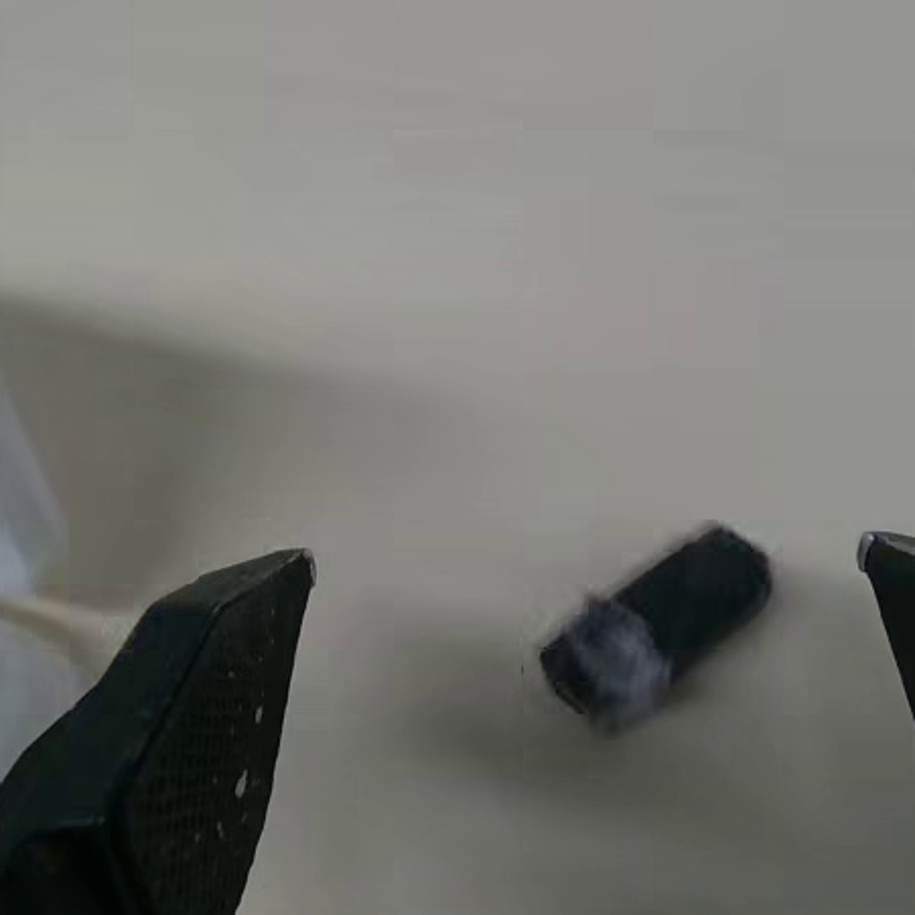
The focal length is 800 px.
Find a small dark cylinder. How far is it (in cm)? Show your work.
Location: (656, 621)
Edge pixels: (569, 707), (742, 538)
Size in pixels = √((742 - 569)² + (707 - 538)²) = 242 px
Physical size ≈ 3.8 cm
Depth = focal length · physical size / size in pixels = 800 · 3.8 / 242 = 12.6 cm
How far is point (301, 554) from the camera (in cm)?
9.7
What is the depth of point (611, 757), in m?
0.116
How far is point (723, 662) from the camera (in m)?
0.126
